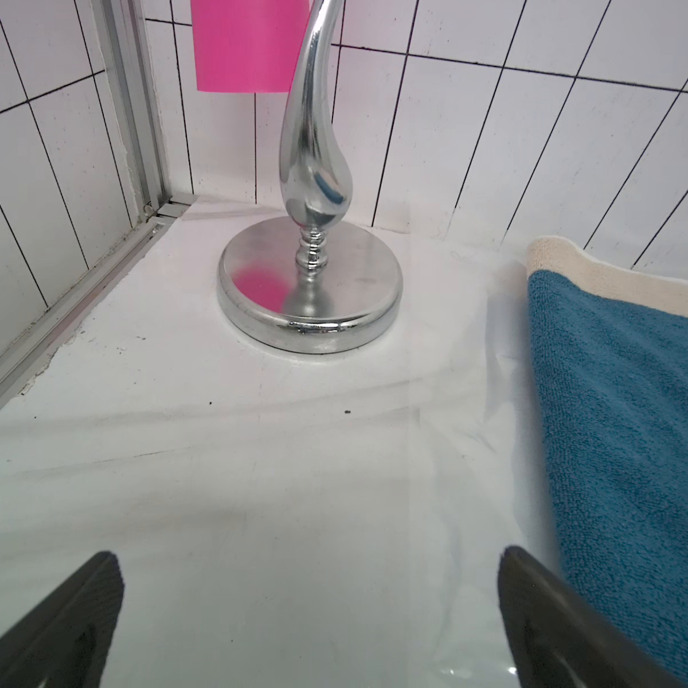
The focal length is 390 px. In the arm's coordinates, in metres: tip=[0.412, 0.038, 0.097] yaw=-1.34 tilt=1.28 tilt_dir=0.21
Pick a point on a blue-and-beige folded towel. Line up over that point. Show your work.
Blue-and-beige folded towel: at (653, 452)
Where the gripper would land: (270, 642)
Offset right in the image ≈ 0.204 m
Offset up in the image ≈ 0.078 m
Image right, in the arm's axes = (cos(yaw), sin(yaw)) = (cos(-1.34), sin(-1.34)) = (0.229, -0.973)
Image up, in the arm's axes = (-sin(yaw), cos(yaw)) = (0.973, 0.229)
Move = offset right · image right + offset up · image up = 0.204 · (0.229, -0.973) + 0.078 · (0.973, 0.229) = (0.123, -0.181) m
New position = tip + move = (0.412, 0.038) + (0.123, -0.181) = (0.535, -0.143) m
Length of the move = √(0.123² + (-0.181)²) = 0.219 m
Lined up already (within 0.02 m)? 0.219 ≥ 0.02, so no
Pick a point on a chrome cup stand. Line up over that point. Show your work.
Chrome cup stand: at (311, 286)
Where the gripper would land: (270, 642)
Offset right in the image ≈ 0.023 m
Offset up in the image ≈ 0.199 m
Image right, in the arm's axes = (cos(yaw), sin(yaw)) = (cos(-1.34), sin(-1.34)) = (0.229, -0.973)
Image up, in the arm's axes = (-sin(yaw), cos(yaw)) = (0.973, 0.229)
Move = offset right · image right + offset up · image up = 0.023 · (0.229, -0.973) + 0.199 · (0.973, 0.229) = (0.199, 0.023) m
New position = tip + move = (0.412, 0.038) + (0.199, 0.023) = (0.611, 0.061) m
Length of the move = √(0.199² + 0.023²) = 0.200 m
Lined up already (within 0.02 m)? 0.200 ≥ 0.02, so no
